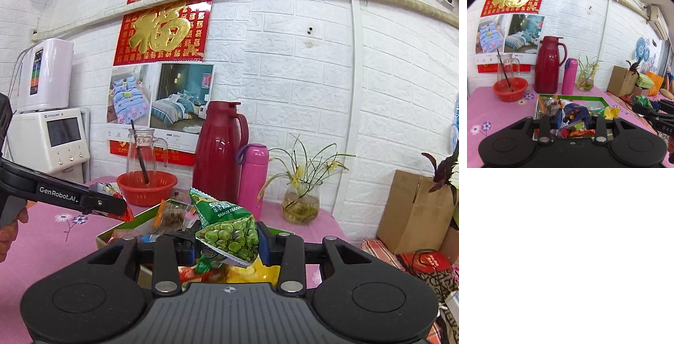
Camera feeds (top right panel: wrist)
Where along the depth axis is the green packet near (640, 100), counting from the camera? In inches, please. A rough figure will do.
6 in
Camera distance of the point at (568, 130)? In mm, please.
233 mm
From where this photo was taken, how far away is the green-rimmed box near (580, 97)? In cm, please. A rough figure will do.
40 cm
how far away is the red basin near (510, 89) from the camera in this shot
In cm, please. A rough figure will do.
40 cm
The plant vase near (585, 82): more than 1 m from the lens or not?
No
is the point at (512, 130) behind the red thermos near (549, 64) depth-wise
No
